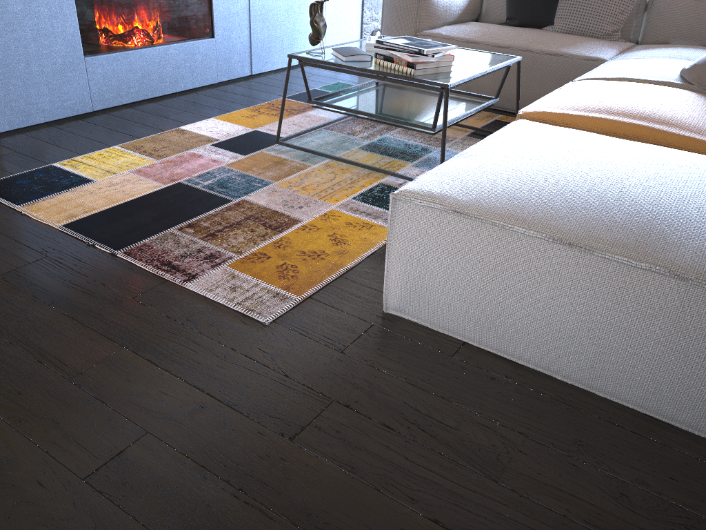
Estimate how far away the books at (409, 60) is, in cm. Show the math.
Endpoints: (375, 57), (452, 62)
Physical size ~ 31.3 cm
Size in pixels = sqrt((452 - 375)**2 + (62 - 57)**2) = 77 px
Focal length ~ 610 px
Distance from the camera = focal length * physical size / size in pixels = 610 * 31.3 / 77 = 248.0 cm
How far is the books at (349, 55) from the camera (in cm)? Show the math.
Endpoints: (333, 54), (370, 54)
Physical size ~ 16.1 cm
Size in pixels = 370 - 333 = 37 px
Distance from the camera = focal length * physical size / size in pixels = 610 * 16.1 / 37 = 265.4 cm
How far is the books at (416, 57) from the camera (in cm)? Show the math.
Endpoints: (379, 52), (454, 57)
Physical size ~ 30.4 cm
Size in pixels = sqrt((454 - 379)**2 + (57 - 52)**2) = 75 px
Distance from the camera = focal length * physical size / size in pixels = 610 * 30.4 / 75 = 247.3 cm
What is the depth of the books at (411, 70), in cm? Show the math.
Endpoints: (374, 62), (451, 70)
Physical size ~ 31.1 cm
Size in pixels = sqrt((451 - 374)**2 + (70 - 62)**2) = 77 px
Distance from the camera = focal length * physical size / size in pixels = 610 * 31.1 / 77 = 246.4 cm
